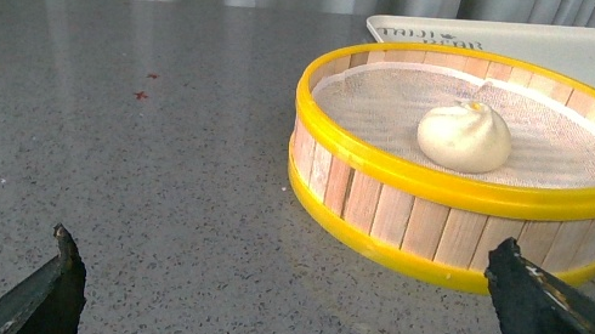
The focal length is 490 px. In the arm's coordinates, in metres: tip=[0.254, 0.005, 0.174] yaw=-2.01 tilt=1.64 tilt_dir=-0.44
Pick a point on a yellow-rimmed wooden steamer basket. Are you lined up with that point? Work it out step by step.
Yellow-rimmed wooden steamer basket: pixel (429, 222)
Going straight down, the gripper lands: below the image
Error right in the image: about 0.093 m
Error up in the image: about 0.130 m
Image right, in the arm's axes = (cos(yaw), sin(yaw)) = (cos(-2.01), sin(-2.01)) = (-0.425, -0.905)
Image up, in the arm's axes = (-sin(yaw), cos(yaw)) = (0.905, -0.425)
Move = error right * image right + error up * image up = 0.093 * (-0.425, -0.905) + 0.130 * (0.905, -0.425) = (0.078, -0.139) m
Goal = tip + move = (0.254, 0.005) + (0.078, -0.139) = (0.332, -0.134) m
Length of the move = sqrt(0.078^2 + (-0.139)^2) = 0.159 m
Lined up (within 0.02 m)? 0.159 >= 0.02, so no
